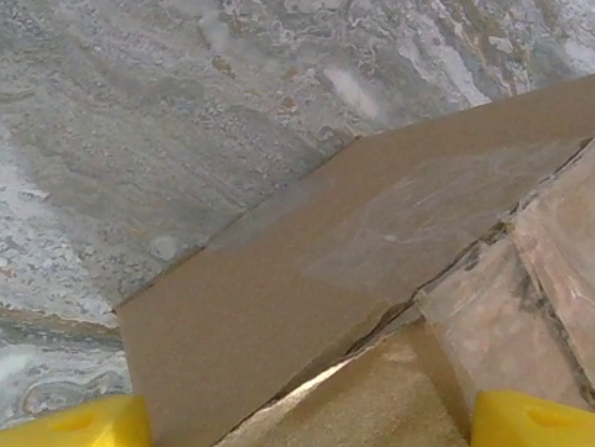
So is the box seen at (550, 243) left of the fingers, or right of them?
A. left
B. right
B
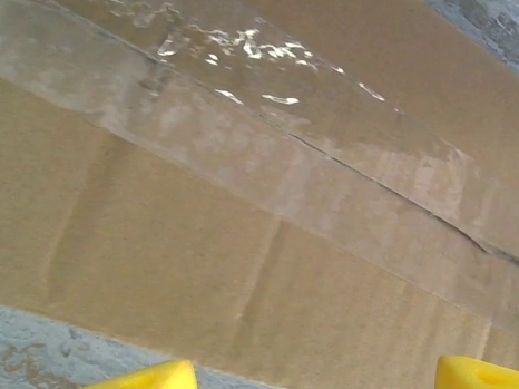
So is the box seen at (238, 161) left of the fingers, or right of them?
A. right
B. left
B
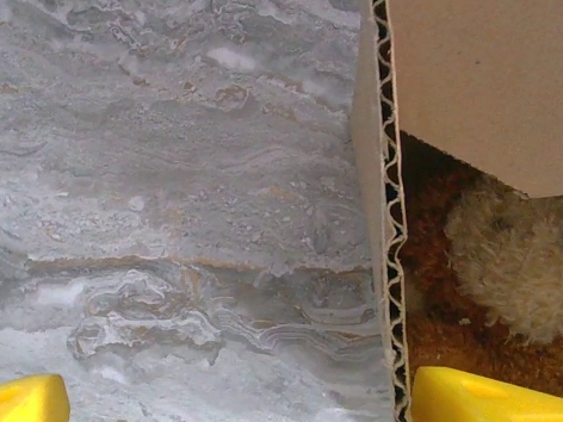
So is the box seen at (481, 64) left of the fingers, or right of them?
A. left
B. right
B
